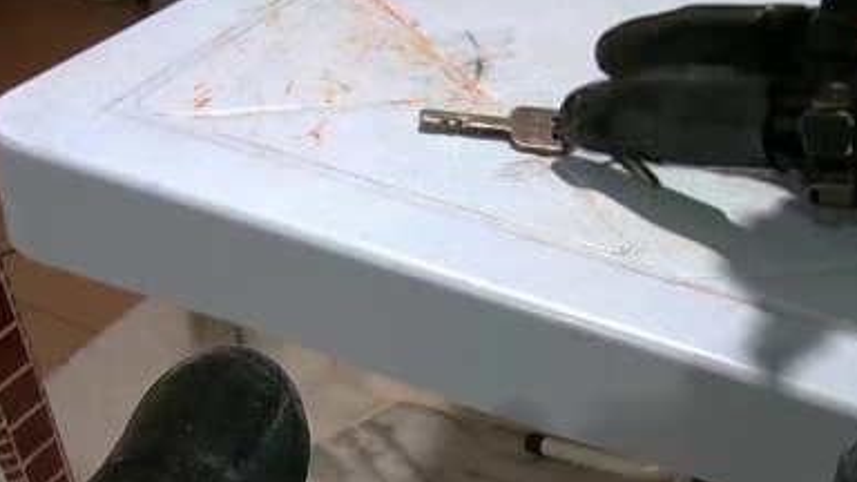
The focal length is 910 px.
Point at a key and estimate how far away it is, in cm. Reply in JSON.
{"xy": [527, 128], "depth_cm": 28.7}
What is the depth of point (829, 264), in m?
0.258
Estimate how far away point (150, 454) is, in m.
0.075
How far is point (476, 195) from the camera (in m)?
0.261
